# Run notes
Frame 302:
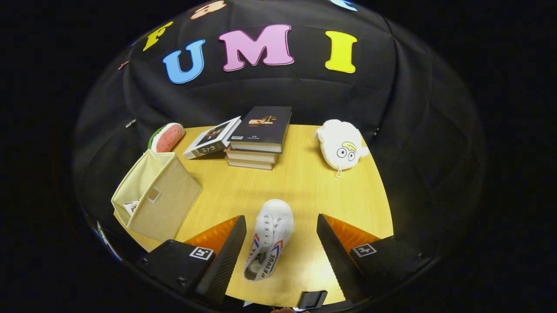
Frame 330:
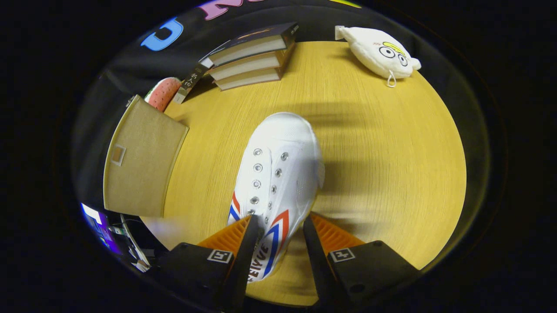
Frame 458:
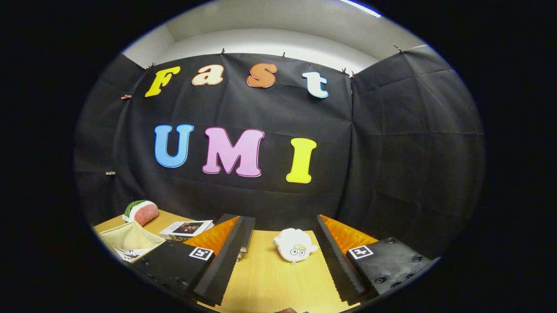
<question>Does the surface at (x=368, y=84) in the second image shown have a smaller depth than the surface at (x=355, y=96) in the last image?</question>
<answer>Yes</answer>
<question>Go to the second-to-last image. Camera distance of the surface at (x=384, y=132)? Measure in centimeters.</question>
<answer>15.9 cm</answer>
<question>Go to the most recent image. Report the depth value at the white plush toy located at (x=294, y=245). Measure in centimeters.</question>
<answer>45.9 cm</answer>
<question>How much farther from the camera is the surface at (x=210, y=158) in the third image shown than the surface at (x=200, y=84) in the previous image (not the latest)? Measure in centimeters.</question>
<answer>40.3 cm</answer>
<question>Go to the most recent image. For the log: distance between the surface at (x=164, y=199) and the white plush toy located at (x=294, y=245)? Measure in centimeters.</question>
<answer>90.1 cm</answer>
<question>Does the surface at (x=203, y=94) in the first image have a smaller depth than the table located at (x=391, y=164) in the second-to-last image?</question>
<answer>No</answer>
